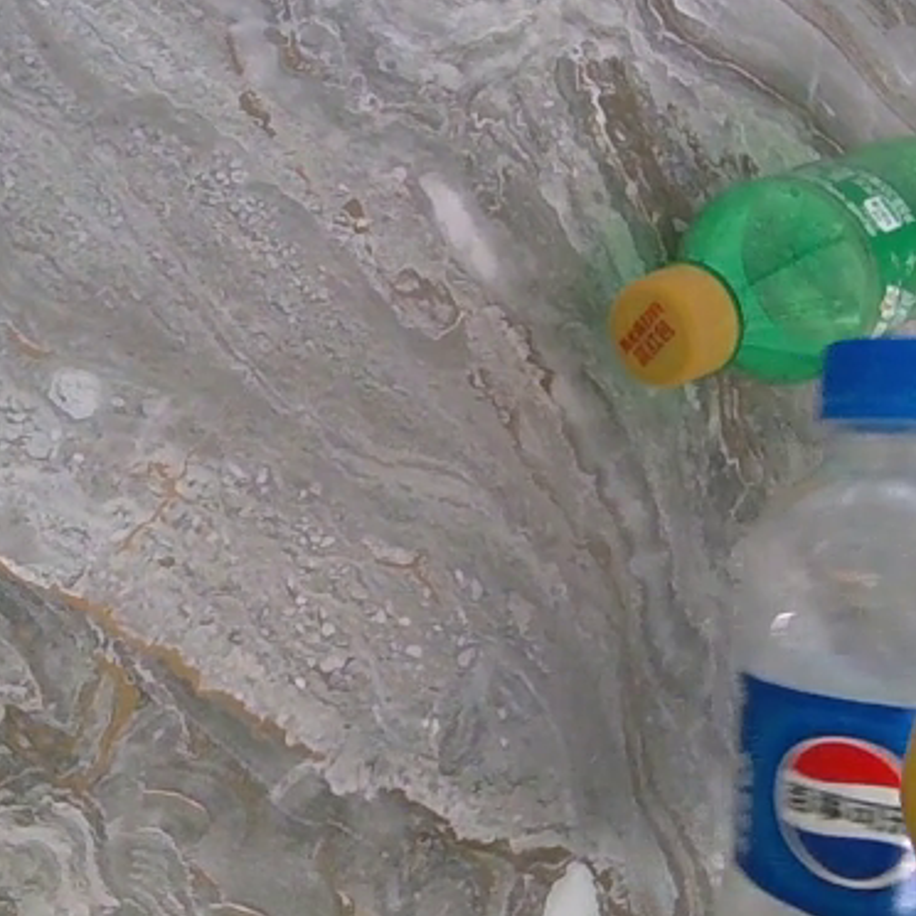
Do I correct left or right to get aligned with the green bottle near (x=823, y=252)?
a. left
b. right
b
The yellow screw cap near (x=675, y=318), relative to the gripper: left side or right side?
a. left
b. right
b
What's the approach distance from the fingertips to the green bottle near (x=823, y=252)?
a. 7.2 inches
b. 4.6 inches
a
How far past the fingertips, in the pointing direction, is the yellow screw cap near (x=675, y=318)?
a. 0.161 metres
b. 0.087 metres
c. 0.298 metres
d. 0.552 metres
a
